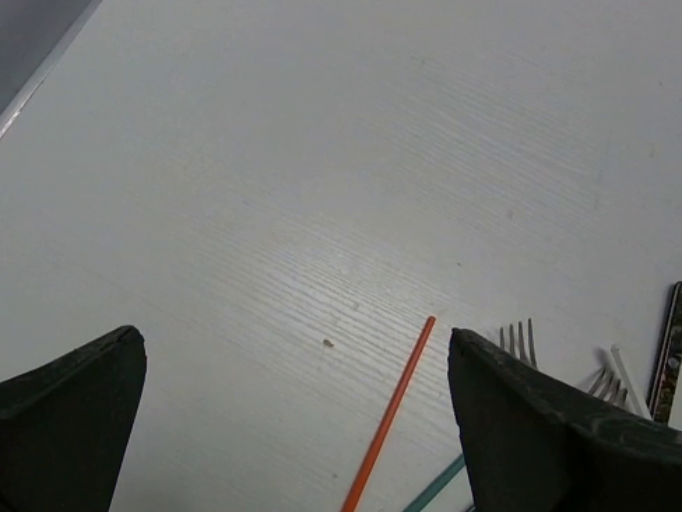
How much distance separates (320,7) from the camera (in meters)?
0.40

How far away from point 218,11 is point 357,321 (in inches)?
9.45

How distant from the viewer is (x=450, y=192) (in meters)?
0.38

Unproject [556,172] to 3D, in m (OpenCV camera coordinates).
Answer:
(0.150, -0.057, 0.391)

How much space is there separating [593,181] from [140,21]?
13.24 inches

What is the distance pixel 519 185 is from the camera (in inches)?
15.15

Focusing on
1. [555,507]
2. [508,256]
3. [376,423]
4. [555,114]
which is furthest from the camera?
[555,114]

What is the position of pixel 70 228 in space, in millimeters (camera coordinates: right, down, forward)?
(-172, -17, 340)

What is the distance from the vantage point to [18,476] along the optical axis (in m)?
0.08

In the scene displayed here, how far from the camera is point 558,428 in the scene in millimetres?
82

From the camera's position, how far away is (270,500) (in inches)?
12.33

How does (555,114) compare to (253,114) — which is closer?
(253,114)

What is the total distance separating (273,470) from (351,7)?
0.32 metres

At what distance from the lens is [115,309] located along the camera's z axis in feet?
1.08

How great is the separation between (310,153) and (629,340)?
0.801ft

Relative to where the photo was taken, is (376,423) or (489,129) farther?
(489,129)

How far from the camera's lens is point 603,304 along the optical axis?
37.0cm

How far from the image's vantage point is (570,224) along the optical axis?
1.253ft

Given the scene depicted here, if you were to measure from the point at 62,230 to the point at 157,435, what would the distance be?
0.14 meters

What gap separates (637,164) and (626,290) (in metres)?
0.09

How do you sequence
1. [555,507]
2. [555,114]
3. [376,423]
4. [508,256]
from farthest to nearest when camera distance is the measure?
[555,114]
[508,256]
[376,423]
[555,507]

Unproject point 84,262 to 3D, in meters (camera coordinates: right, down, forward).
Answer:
(-0.161, 0.004, 0.336)

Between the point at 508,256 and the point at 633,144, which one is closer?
the point at 508,256
